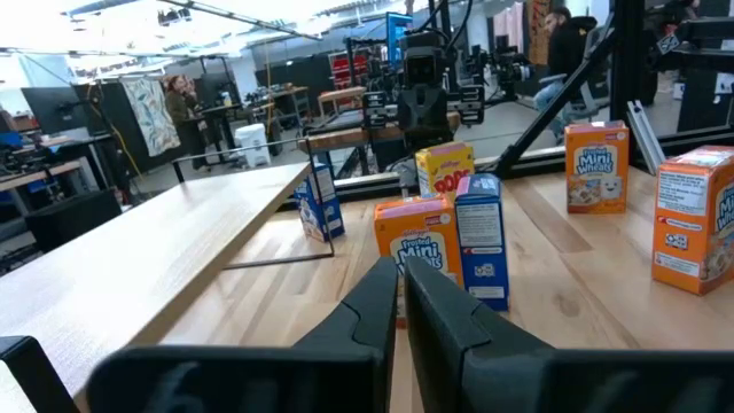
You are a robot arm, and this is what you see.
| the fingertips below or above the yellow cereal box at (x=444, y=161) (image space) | below |
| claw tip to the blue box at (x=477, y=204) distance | 24 centimeters |
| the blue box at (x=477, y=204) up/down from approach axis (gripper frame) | 5 centimeters down |
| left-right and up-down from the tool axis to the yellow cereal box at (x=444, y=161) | 9 centimeters to the right, then 5 centimeters down |
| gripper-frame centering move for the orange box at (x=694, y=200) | 27 centimeters to the right, then 5 centimeters down |
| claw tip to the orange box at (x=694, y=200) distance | 34 centimeters |
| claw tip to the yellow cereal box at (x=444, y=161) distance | 41 centimeters |
